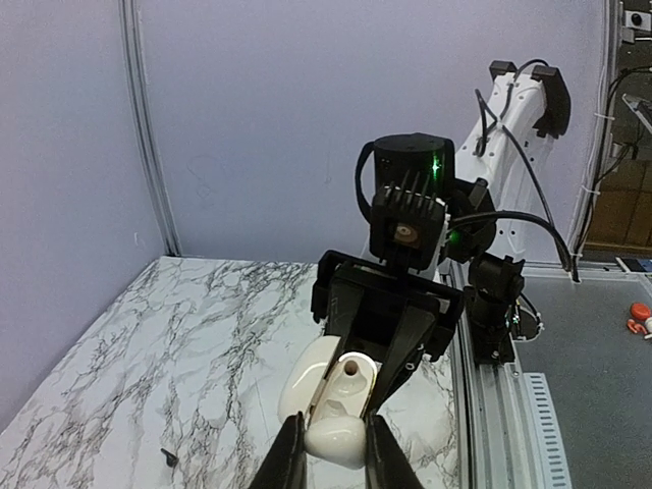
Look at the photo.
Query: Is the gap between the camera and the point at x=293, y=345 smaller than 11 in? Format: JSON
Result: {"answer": false}
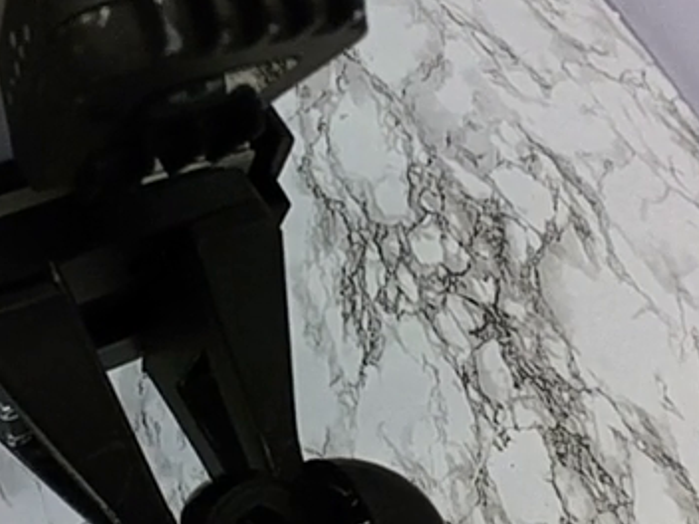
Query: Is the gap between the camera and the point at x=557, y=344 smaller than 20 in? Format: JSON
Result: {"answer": true}
